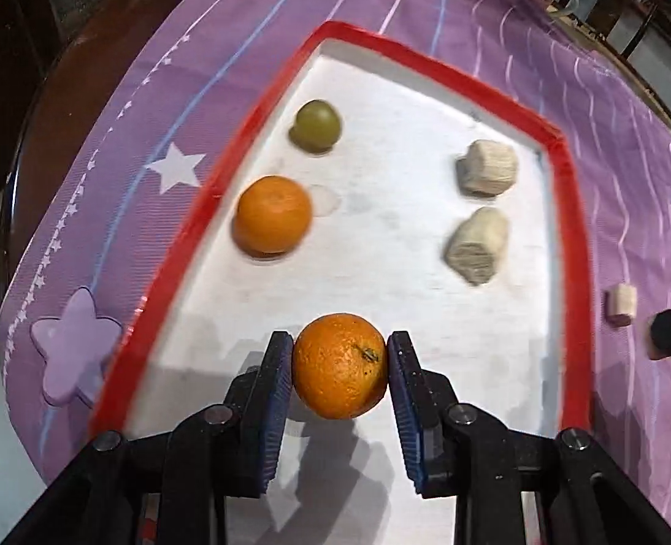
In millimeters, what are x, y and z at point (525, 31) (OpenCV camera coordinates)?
(252, -312, 374)

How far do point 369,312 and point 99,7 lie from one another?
39.6 centimetres

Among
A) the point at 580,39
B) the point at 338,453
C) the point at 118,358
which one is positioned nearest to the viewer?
the point at 118,358

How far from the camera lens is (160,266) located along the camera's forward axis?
12.9 centimetres

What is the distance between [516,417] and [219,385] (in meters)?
0.147

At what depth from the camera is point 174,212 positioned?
17.1 centimetres

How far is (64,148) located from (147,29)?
0.486 ft

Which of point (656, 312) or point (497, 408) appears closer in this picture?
point (497, 408)

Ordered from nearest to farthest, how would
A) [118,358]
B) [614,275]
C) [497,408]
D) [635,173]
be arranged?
[118,358] < [497,408] < [614,275] < [635,173]

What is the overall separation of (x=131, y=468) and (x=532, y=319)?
0.208 m

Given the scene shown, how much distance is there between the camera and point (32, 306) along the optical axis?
0.150 m

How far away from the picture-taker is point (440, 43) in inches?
10.40

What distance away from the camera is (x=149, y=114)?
0.617 ft

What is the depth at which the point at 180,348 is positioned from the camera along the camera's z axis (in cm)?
14.7

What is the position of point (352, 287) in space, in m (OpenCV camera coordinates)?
(0.008, 0.007, 0.177)

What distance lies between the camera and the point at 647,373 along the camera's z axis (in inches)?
8.31

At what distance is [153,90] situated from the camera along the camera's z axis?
194 mm

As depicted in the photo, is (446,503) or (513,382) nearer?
(446,503)

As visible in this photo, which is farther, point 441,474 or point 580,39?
point 580,39

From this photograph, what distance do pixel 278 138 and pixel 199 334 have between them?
0.381ft

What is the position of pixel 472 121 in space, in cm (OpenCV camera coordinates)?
(10.3, -11.2, 25.3)

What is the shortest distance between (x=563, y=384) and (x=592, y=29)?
0.900 m

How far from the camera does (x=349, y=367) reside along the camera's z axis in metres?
0.108
